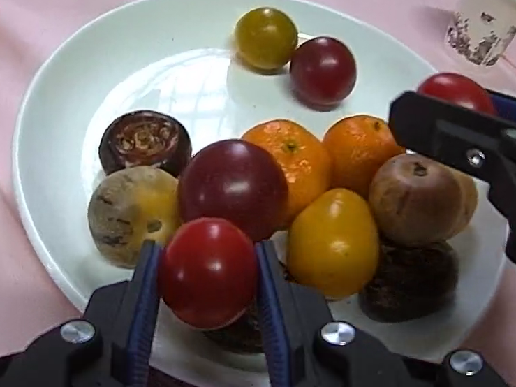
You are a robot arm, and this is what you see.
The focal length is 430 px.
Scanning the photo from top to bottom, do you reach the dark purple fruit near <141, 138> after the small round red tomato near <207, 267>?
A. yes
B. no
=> B
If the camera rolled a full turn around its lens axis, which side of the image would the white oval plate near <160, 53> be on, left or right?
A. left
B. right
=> A
